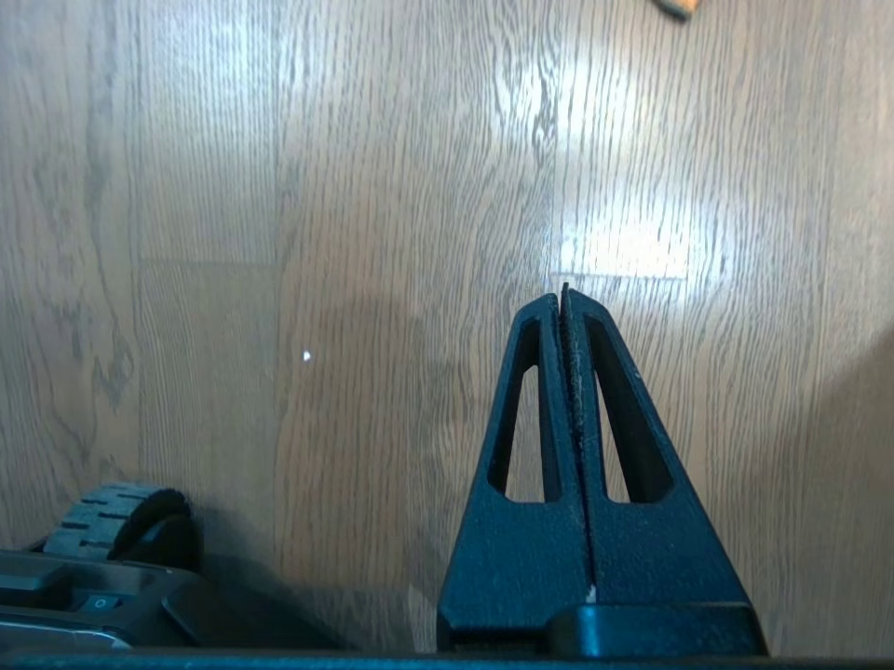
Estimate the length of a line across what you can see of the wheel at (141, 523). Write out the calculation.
Actual size ≈ 10.8 cm
Edge pixels: (65, 515), (197, 530)
Size in pixels = √((197 − 65)² + (530 − 515)²) = 133 px
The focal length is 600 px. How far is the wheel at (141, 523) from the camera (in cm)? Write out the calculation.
Distance = focal length × actual size ÷ size in pixels = 600 × 10.8 ÷ 133 = 48.7 cm
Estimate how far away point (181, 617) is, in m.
0.358
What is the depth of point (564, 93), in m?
0.542
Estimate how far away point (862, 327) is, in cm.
55.3
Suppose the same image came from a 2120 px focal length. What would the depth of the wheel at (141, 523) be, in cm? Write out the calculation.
Distance = focal length × actual size ÷ size in pixels = 2120 × 10.8 ÷ 133 = 172.2 cm
